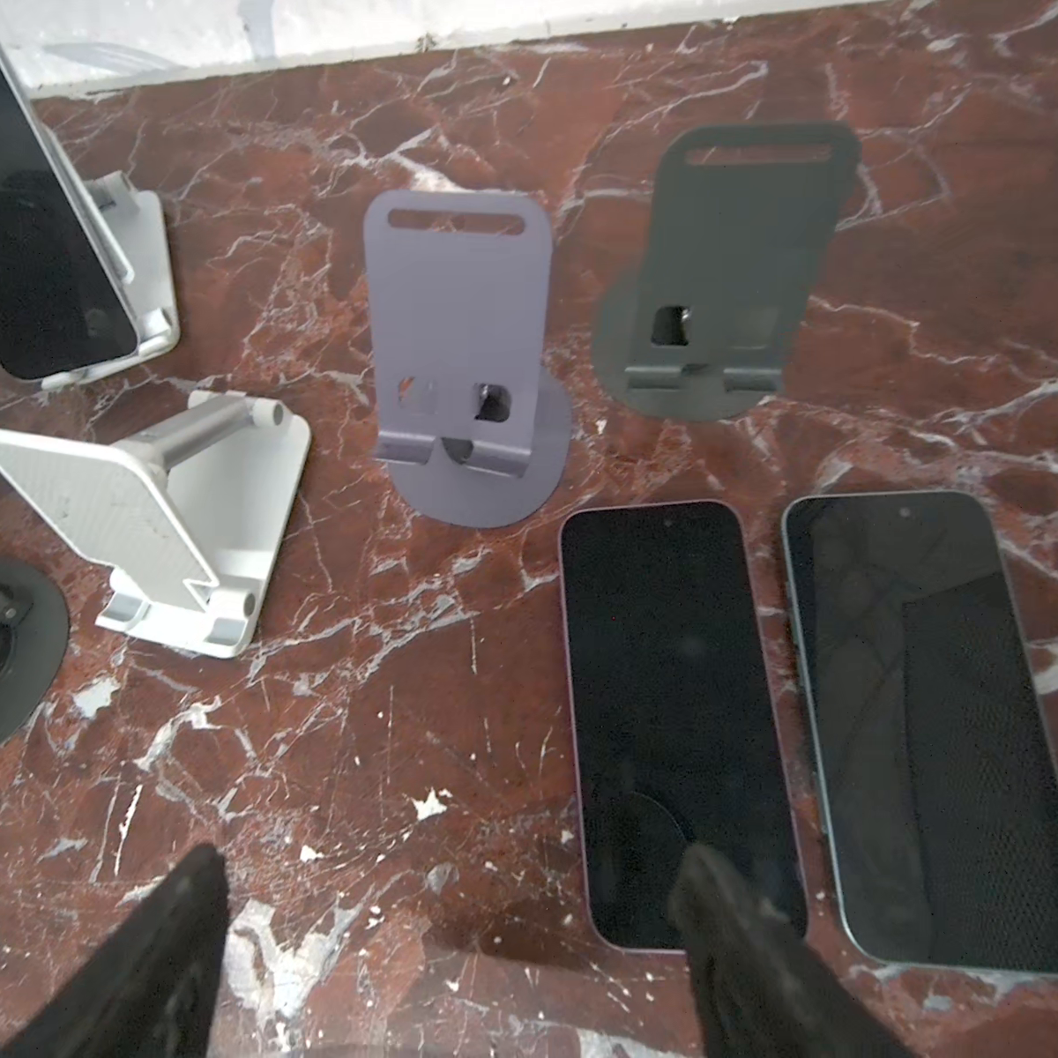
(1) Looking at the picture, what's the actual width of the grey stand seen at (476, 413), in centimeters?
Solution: 5.8
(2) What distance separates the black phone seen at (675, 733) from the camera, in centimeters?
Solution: 21.7
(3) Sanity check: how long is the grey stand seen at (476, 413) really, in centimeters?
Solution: 12.6
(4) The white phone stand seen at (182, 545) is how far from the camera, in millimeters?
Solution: 214
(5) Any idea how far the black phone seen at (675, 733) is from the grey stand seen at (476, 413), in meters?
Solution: 0.131
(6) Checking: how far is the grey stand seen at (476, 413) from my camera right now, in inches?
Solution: 8.5
